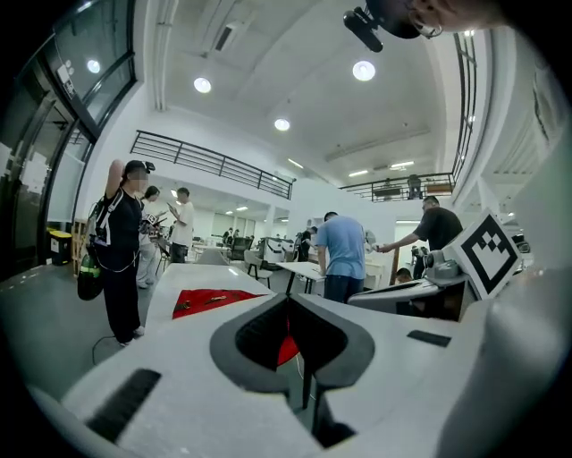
Could you figure out which of the spot at (188, 139) and the backpack at (210, 301) is farther away?
spot at (188, 139)

Could you figure out which of the spot at (374, 212) and the spot at (284, 106) is farther away?
spot at (284, 106)

Could you figure out which of the spot at (367, 219) and the spot at (214, 126) is farther away?
spot at (214, 126)

